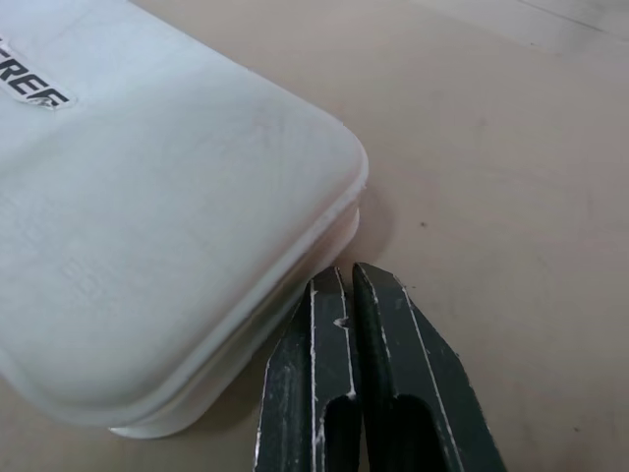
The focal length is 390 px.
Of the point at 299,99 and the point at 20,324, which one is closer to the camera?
the point at 20,324

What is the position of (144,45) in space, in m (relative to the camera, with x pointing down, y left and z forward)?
(-0.057, 0.049, 0.115)

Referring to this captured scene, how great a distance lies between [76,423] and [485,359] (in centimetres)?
8.3

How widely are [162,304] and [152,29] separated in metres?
0.096

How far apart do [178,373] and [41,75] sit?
0.313 ft

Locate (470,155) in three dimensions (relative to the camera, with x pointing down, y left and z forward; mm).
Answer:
(-25, -51, 123)

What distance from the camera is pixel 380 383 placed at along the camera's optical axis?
6.2 centimetres

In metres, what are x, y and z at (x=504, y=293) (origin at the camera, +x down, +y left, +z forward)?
(0.015, -0.050, 0.098)

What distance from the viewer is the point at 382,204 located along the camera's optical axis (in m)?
0.113

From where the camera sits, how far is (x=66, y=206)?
81mm

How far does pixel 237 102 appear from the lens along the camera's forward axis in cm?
9.5

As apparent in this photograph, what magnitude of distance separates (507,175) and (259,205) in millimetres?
82

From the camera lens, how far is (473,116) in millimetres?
132

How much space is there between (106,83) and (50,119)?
1.8 cm

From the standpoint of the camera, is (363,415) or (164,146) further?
(164,146)

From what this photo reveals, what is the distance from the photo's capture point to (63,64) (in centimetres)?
10.9

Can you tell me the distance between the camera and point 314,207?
0.079 metres

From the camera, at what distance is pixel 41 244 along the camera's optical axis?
0.246ft

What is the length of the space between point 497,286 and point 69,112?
0.119 metres

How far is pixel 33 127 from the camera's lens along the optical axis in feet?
0.312
